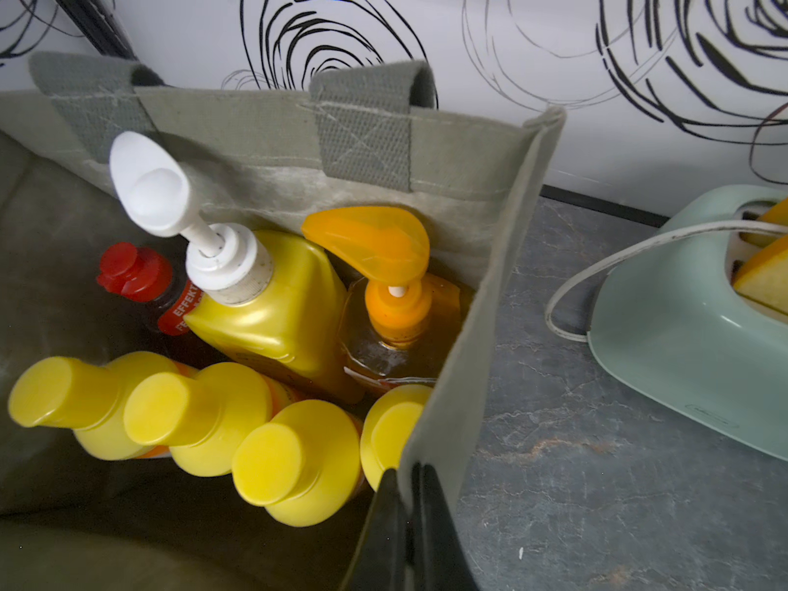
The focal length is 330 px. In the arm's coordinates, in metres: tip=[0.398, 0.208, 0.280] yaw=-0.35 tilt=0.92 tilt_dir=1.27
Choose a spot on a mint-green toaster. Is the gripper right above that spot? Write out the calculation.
Mint-green toaster: pixel (712, 357)
Where the gripper would land: (422, 471)
Error right in the picture ~ 0.214 m
Error up in the picture ~ 0.073 m
Picture right, in the arm's axes = (cos(yaw), sin(yaw)) = (cos(-0.35), sin(-0.35)) = (0.939, -0.343)
Picture up, in the arm's axes = (-sin(yaw), cos(yaw)) = (0.343, 0.939)
Move = error right * picture right + error up * picture up = 0.214 * (0.939, -0.343) + 0.073 * (0.343, 0.939) = (0.226, -0.005) m
New position = tip + move = (0.398, 0.208) + (0.226, -0.005) = (0.624, 0.203) m
Distance to move = sqrt(0.226**2 + (-0.005)**2) = 0.226 m
Lined up (within 0.02 m)? 0.226 >= 0.02, so no
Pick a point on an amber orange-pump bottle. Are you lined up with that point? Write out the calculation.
Amber orange-pump bottle: pixel (394, 332)
Where the gripper would land: (422, 471)
Error right in the picture ~ -0.011 m
Error up in the picture ~ 0.062 m
Picture right, in the arm's axes = (cos(yaw), sin(yaw)) = (cos(-0.35), sin(-0.35)) = (0.939, -0.343)
Picture up, in the arm's axes = (-sin(yaw), cos(yaw)) = (0.343, 0.939)
Move = error right * picture right + error up * picture up = -0.011 * (0.939, -0.343) + 0.062 * (0.343, 0.939) = (0.011, 0.062) m
New position = tip + move = (0.398, 0.208) + (0.011, 0.062) = (0.409, 0.270) m
Distance to move = sqrt(0.011**2 + 0.062**2) = 0.063 m
Lined up (within 0.02 m)? 0.063 >= 0.02, so no
